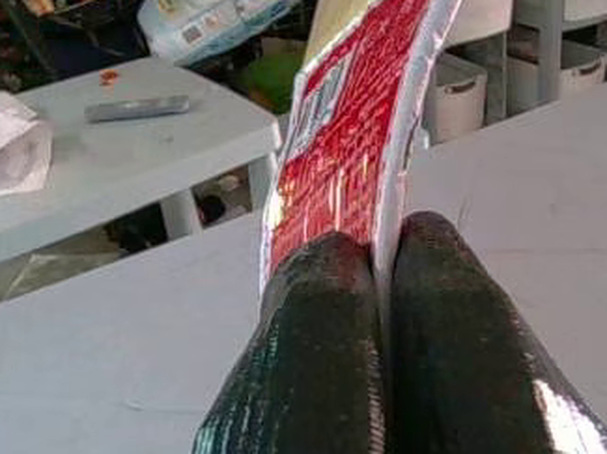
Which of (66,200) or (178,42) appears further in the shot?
(178,42)

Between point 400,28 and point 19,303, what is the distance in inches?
10.89

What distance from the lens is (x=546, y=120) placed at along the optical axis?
46.8 cm

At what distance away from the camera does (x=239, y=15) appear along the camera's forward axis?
63.13 inches

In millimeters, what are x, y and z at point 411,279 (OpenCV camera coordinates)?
(11, 5, 79)

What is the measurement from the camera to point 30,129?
121.0 centimetres

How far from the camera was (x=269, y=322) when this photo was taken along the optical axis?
2.81 inches

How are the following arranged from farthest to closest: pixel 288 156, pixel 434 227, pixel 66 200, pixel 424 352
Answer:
pixel 66 200, pixel 288 156, pixel 434 227, pixel 424 352

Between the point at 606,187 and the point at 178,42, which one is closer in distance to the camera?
the point at 606,187

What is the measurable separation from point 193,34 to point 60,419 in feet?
4.619

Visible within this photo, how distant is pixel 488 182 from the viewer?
1.327ft

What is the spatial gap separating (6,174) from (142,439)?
90.2 cm

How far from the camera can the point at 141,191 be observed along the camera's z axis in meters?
1.047

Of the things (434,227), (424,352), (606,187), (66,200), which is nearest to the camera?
(424,352)

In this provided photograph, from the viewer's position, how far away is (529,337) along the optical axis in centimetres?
7.1

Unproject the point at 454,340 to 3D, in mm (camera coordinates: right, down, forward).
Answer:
(13, 10, 69)

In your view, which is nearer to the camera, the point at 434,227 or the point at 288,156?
the point at 434,227

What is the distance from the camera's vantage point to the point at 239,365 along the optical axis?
0.070m

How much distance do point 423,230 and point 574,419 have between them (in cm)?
3.2

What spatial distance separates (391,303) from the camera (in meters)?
0.082

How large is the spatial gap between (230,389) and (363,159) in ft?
0.140

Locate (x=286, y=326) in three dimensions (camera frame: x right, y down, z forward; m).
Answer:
(-0.002, 0.009, 0.068)

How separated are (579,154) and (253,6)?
128.6cm
